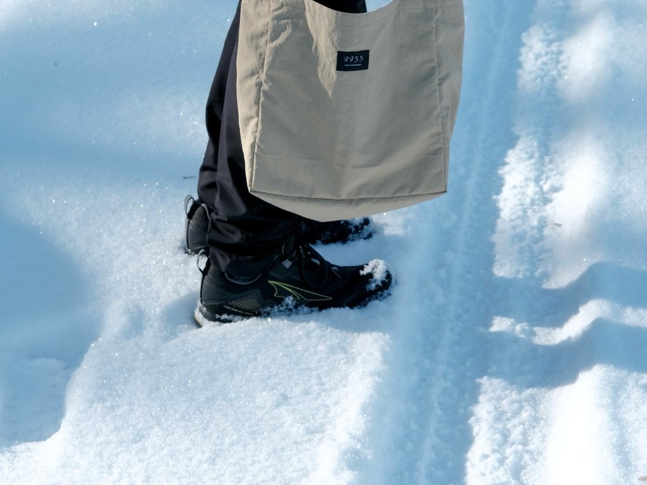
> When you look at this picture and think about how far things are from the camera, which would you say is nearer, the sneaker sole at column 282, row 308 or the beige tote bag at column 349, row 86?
the beige tote bag
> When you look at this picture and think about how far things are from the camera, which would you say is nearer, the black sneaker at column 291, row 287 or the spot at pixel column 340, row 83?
the spot at pixel column 340, row 83
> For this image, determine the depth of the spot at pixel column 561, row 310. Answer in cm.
195.3cm
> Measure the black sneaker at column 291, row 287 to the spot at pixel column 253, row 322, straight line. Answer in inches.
3.0in
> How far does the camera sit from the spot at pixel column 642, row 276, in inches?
77.3in
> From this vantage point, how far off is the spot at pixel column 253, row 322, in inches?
73.8in
